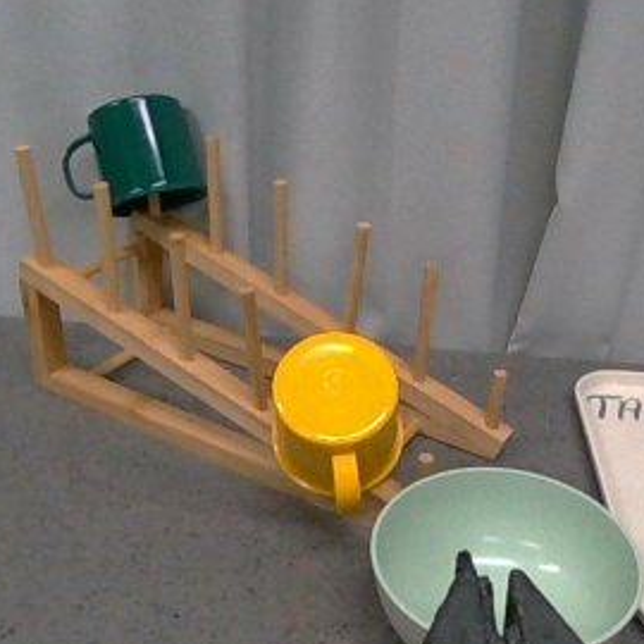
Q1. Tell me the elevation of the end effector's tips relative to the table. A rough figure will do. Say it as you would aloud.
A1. Twelve inches.

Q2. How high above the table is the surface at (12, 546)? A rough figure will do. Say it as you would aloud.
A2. Zero inches.

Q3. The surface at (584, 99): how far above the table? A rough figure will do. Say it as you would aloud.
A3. Eight inches.

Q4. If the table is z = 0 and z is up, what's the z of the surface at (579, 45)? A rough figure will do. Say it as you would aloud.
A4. Nine inches.

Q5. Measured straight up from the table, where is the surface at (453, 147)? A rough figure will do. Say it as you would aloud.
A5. Seven inches.

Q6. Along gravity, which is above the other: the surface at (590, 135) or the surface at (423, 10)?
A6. The surface at (423, 10).

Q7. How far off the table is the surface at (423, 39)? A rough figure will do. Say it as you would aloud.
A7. Nine inches.

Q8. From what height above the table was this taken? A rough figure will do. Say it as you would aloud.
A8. Fourteen inches.

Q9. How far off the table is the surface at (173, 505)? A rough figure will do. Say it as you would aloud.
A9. Zero inches.

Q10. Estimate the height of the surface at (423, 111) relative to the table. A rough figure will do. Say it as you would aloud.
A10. Eight inches.

